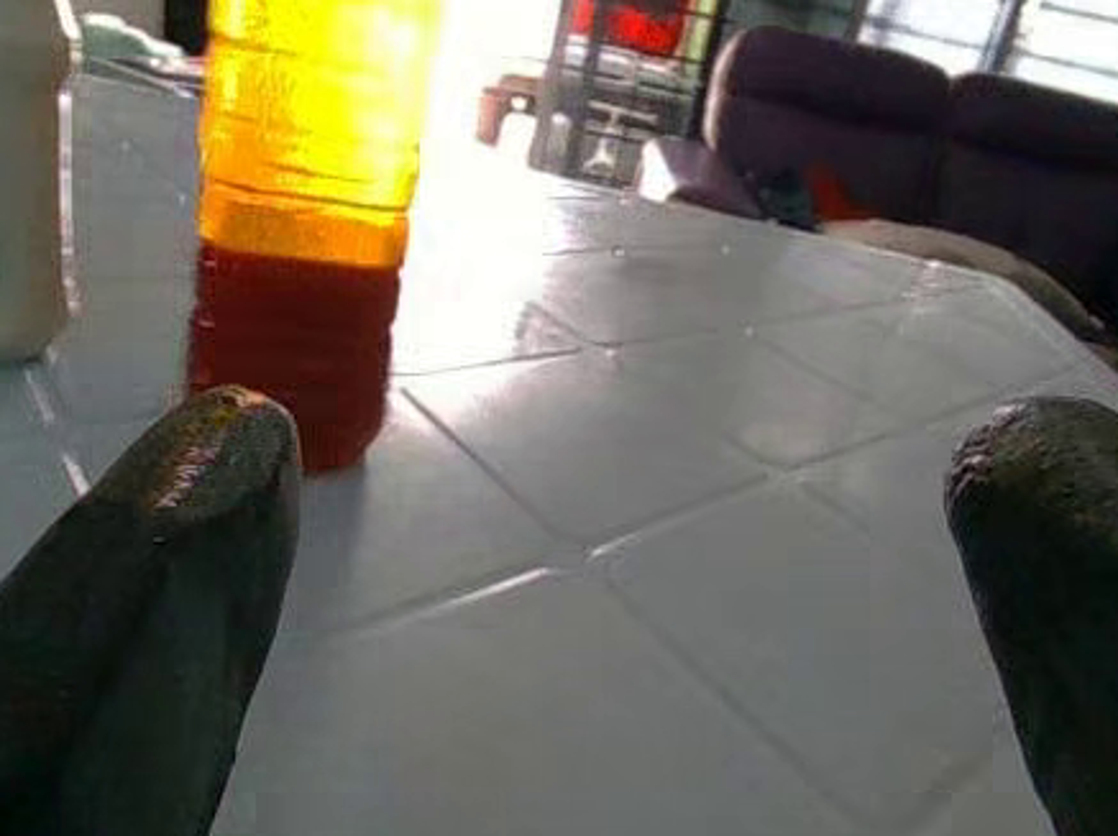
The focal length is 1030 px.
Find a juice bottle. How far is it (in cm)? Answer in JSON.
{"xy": [310, 93], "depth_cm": 24.5}
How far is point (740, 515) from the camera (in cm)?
30.6
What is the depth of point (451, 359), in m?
0.380
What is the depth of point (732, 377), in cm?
42.0
